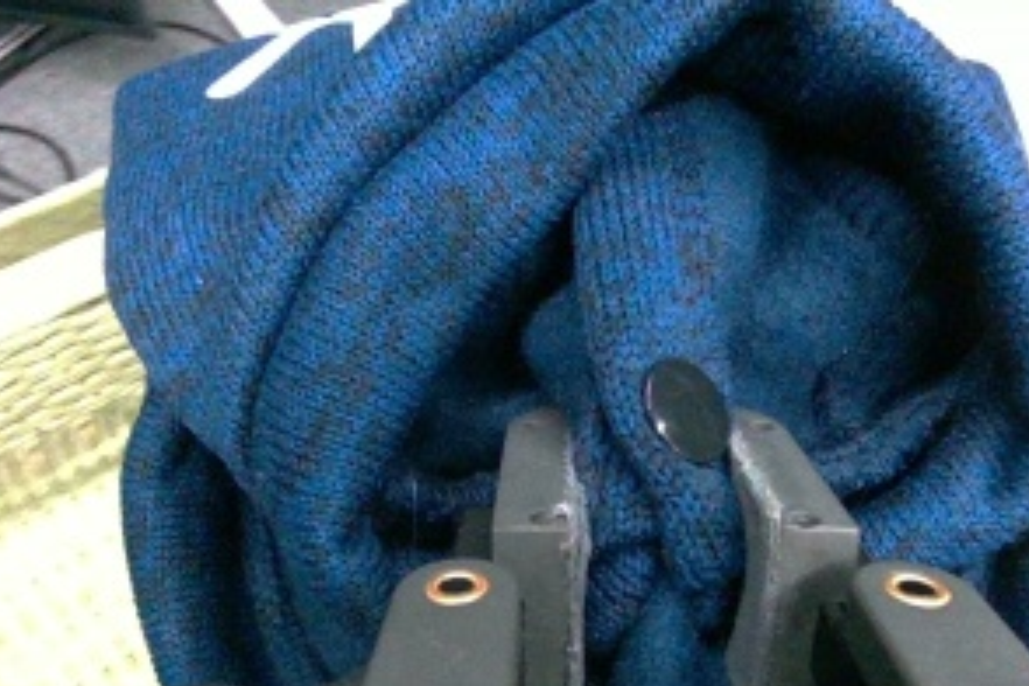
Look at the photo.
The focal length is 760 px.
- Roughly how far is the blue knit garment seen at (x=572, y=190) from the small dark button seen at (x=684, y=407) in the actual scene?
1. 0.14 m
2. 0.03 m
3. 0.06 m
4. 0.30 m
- 2. 0.03 m
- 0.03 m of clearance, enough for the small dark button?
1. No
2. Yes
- 2. Yes
